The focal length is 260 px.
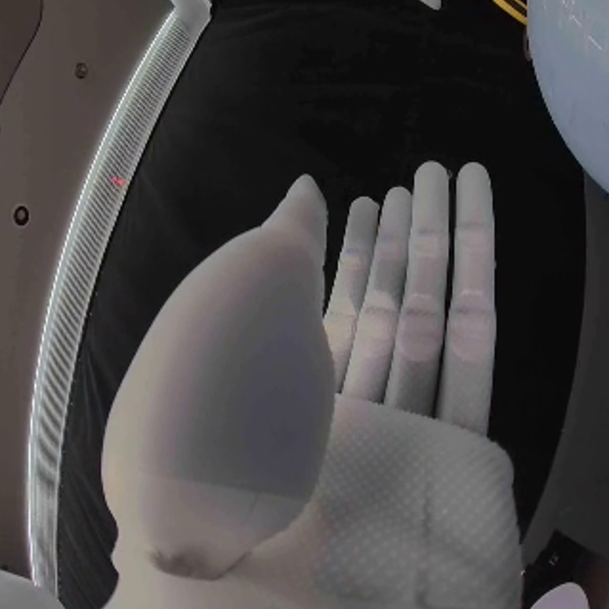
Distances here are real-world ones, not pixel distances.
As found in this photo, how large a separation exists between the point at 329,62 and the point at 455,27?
1.570 feet

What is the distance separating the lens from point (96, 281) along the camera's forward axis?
3.512ft

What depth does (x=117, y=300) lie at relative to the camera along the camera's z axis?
98.9 cm

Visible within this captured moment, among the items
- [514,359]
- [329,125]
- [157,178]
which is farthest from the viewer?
[157,178]

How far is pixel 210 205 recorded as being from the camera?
865 millimetres

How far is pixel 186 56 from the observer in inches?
42.43

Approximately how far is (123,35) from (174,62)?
1.055 ft

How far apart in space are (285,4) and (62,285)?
5.047 feet

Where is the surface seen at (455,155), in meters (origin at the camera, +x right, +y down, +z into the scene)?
(0.415, -0.308, 0.592)

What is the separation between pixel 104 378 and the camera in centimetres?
96.4

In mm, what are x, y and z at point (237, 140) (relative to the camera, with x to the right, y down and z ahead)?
(-247, -488, 866)

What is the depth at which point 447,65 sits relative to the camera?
0.61 metres

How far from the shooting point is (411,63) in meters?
0.66

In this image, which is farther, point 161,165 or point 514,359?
point 161,165

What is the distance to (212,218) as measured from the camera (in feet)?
2.80

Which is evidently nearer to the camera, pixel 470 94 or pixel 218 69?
pixel 470 94

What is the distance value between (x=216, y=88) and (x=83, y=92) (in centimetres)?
63.5

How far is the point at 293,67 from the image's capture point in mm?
827

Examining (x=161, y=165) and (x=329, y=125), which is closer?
(x=329, y=125)

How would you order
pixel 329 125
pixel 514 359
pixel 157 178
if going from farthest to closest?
pixel 157 178
pixel 329 125
pixel 514 359

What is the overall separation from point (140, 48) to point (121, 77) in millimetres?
161

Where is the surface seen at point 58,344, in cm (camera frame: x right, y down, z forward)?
(-121.9, 20.6, 94.7)

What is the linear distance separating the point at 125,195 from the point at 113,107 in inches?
14.26
